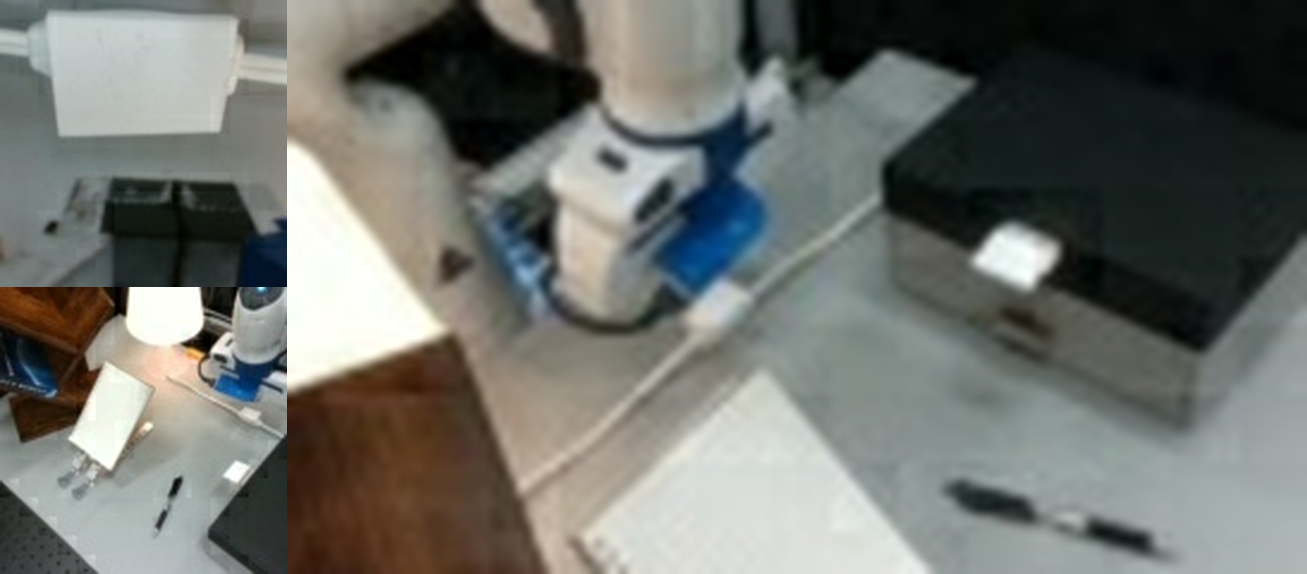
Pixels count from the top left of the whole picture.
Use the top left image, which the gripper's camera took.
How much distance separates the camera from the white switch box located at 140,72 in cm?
around 8.9 cm
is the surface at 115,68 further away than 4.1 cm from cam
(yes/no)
yes
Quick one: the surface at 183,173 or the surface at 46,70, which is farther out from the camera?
the surface at 183,173
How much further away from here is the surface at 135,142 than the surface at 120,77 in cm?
around 4.0 cm
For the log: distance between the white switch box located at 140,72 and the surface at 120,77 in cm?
around 0.5 cm
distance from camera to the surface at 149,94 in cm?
around 9.2 cm
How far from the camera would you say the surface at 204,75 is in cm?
around 9.0 cm
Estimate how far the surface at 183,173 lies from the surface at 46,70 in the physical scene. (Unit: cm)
around 6.1 cm
